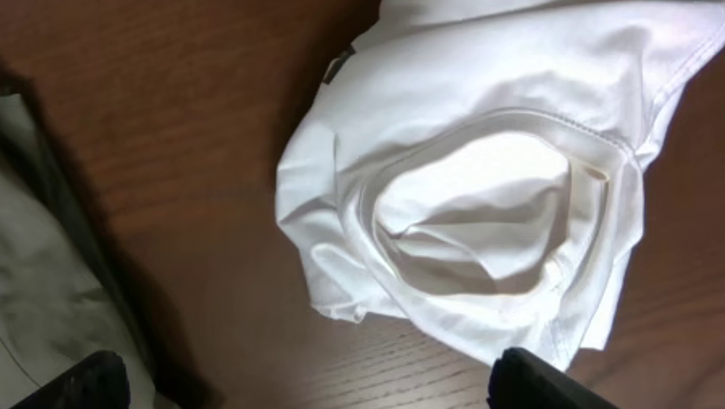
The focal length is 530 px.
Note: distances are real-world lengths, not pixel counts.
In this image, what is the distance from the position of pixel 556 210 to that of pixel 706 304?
15.3 cm

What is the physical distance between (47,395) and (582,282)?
0.858 feet

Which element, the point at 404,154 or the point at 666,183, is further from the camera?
the point at 666,183

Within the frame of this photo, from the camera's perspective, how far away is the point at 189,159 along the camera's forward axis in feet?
1.100

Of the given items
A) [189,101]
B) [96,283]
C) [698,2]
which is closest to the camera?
[698,2]

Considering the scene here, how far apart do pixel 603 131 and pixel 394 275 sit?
4.93 inches

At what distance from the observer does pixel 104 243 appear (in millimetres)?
336

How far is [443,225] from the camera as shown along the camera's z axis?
11.55 inches

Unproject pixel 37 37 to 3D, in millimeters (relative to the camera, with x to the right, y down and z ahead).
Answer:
(-216, -111, 325)

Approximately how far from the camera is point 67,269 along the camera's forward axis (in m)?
0.284

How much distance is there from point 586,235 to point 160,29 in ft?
0.920

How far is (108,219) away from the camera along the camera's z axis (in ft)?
1.101

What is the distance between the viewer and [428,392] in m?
0.353

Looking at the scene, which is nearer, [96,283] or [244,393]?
[96,283]

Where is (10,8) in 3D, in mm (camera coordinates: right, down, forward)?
(-235, -130, 322)

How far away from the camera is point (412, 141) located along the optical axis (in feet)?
0.895

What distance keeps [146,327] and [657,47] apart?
336 mm

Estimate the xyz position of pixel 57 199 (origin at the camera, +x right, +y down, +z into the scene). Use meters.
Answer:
(-0.196, -0.003, 0.318)

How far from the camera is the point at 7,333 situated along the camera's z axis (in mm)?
260

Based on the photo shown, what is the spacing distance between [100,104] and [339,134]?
17.1 cm

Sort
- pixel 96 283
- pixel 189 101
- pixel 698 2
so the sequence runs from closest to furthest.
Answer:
1. pixel 698 2
2. pixel 96 283
3. pixel 189 101

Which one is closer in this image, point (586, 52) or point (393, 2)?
point (586, 52)

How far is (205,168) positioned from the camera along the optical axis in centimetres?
33.6
